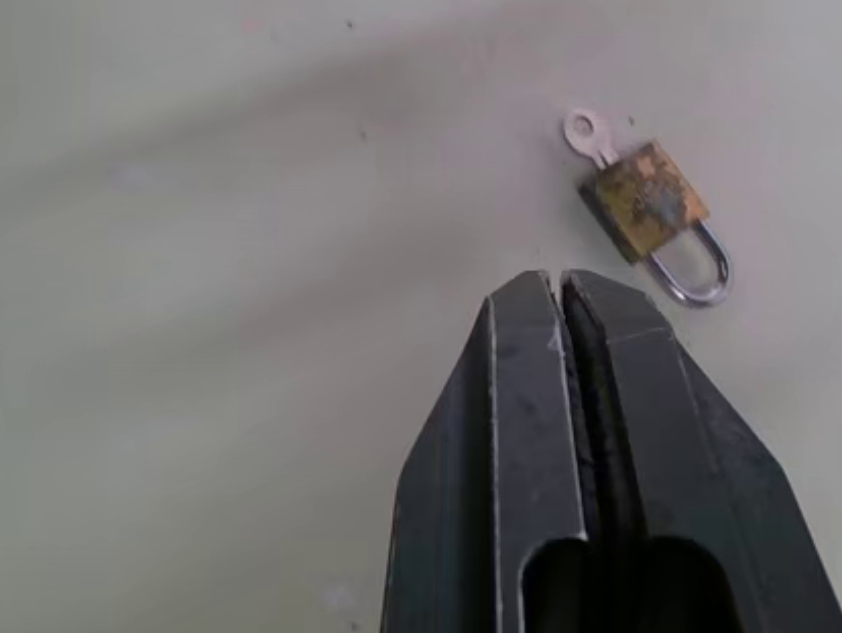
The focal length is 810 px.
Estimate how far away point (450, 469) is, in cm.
6.4
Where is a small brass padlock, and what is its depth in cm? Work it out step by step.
Position in the image: (641, 196)
Edge pixels: (575, 111), (719, 303)
Size in pixels = sqrt((719 - 575)^2 + (303 - 111)^2) = 240 px
Physical size ≈ 5.7 cm
Distance = focal length * physical size / size in pixels = 810 * 5.7 / 240 = 19.2 cm
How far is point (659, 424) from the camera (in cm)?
6.6
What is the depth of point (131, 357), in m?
0.150
